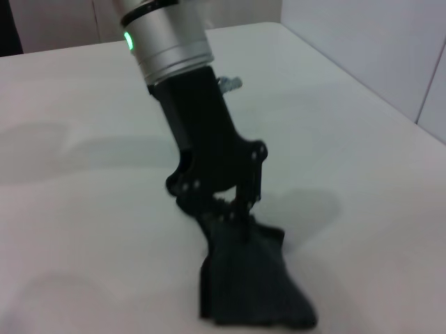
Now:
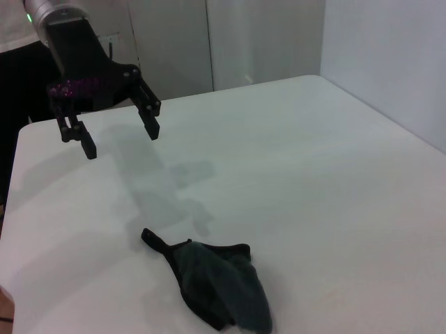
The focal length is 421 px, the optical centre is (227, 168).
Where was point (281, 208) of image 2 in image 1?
hidden
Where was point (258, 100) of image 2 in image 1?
[215, 47]
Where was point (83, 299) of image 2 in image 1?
[12, 259]
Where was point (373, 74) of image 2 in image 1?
[333, 24]
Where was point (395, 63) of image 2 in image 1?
[356, 13]
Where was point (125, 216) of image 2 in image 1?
[63, 170]
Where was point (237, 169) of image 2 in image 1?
hidden
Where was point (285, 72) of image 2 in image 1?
[246, 17]
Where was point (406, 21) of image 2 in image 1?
out of view
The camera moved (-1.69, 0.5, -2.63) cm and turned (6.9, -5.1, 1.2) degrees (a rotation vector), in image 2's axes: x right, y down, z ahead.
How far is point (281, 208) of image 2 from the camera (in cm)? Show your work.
Same point in image 1: hidden, so can't triangulate
Estimated depth ≈ 52.1 cm
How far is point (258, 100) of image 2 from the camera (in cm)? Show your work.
Same point in image 1: (215, 47)
Lens distortion: small
With the camera's turn undone = (215, 47) rotated by (-6.9, 5.1, -1.2) degrees = (250, 100)
Disparity in x = 250 − 258 = -8 px, too small to triangulate
Estimated depth ≈ 78.9 cm
